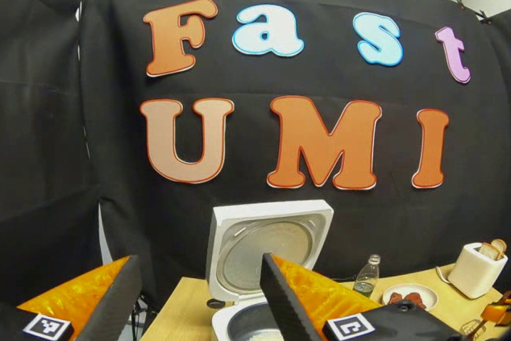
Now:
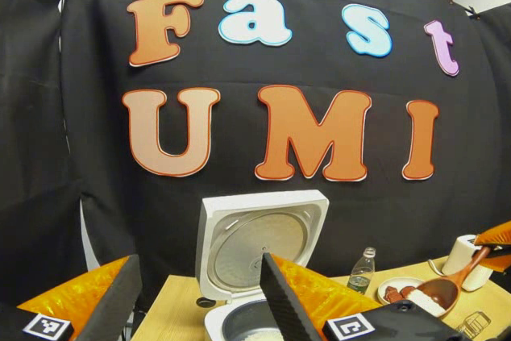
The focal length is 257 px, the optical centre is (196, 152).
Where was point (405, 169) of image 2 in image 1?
[414, 178]
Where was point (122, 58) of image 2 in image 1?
[140, 68]
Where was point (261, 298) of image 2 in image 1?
[264, 299]
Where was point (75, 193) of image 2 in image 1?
[94, 198]
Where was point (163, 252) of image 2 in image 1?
[177, 255]
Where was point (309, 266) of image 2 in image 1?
[314, 270]
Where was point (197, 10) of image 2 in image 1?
[211, 21]
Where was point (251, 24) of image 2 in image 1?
[264, 35]
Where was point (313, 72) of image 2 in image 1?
[324, 83]
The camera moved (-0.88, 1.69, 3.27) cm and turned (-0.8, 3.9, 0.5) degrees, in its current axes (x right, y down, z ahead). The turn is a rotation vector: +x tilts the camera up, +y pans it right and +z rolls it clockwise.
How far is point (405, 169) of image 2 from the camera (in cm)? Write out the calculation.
Match in image 1: (414, 178)
Lens distortion: too large to triangulate
Depth by eye ≈ 64.5 cm
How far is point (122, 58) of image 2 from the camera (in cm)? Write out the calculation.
Match in image 1: (140, 68)
Lens distortion: too large to triangulate
Depth by eye ≈ 82.4 cm
